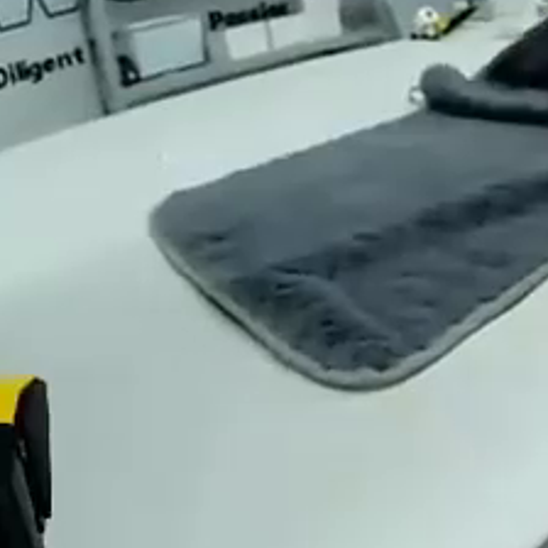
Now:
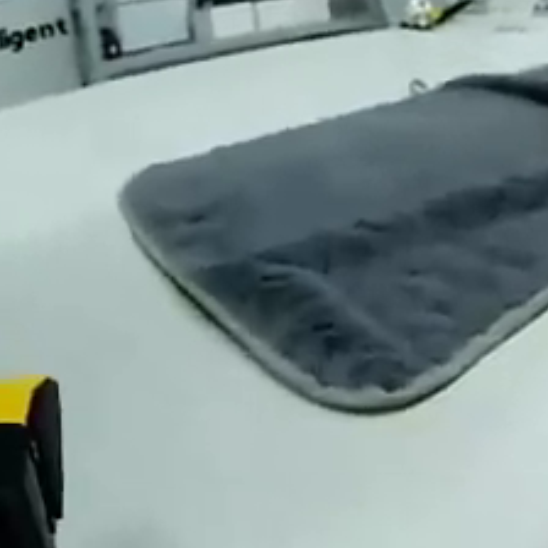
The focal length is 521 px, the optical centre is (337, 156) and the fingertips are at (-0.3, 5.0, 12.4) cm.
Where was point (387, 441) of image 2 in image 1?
[378, 412]
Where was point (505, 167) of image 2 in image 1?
[492, 177]
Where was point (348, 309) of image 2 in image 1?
[348, 308]
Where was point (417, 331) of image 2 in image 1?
[405, 323]
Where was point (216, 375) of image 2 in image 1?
[236, 371]
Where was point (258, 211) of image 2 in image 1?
[271, 229]
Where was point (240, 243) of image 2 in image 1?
[259, 257]
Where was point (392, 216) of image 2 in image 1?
[387, 228]
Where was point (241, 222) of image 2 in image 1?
[258, 240]
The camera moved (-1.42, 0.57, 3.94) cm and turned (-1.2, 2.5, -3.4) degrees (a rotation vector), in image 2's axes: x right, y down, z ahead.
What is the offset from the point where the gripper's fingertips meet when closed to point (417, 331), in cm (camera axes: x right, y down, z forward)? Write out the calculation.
Match in image 1: (405, 323)
Lens distortion: small
With the camera's turn undone = (405, 323) rotated by (1.2, -2.5, 3.4) degrees = (372, 313)
Parallax in x = 372 - 417 = -45 px
Pixels from centre = 372 - 337 = 35 px
Depth = (focal length * move right - pixels from centre * move ahead) / parallax = (521 * (-1.42) - 35 * 3.94) / (-45) = (-739.82 - 137.9) / (-45) = -877.72 / (-45) = 19.5 cm
Right of the camera: about 3.1 cm
Down from the camera: about 6.9 cm
From the fingertips = (right, down, depth) - fingertips = (3.1, 6.9, 19.5) - (-0.3, 5.0, 12.4) = (3.4, 1.9, 7.1) cm
Is that point where the fingertips would close? no
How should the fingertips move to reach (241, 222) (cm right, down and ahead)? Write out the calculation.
Match in image 1: (258, 240)
Lens distortion: small
With the camera's turn undone = (258, 240) rotated by (1.2, -2.5, 3.4) degrees = (230, 224)
Parallax in x = 230 - 241 = -11 px
Pixels from centre = 230 - 337 = -107 px
Depth = (focal length * move right - pixels from centre * move ahead) / parallax = (521 * (-1.42) - (-107) * 3.94) / (-11) = (-739.82 - (-421.58)) / (-11) = -318.24 / (-11) = 28.9 cm
Right of the camera: about -5.4 cm
Down from the camera: about 3.8 cm
From the fingertips = (right, down, depth) - fingertips = (-5.4, 3.8, 28.9) - (-0.3, 5.0, 12.4) = (-5.1, -1.2, 16.5) cm
Is that point where the fingertips would close? no
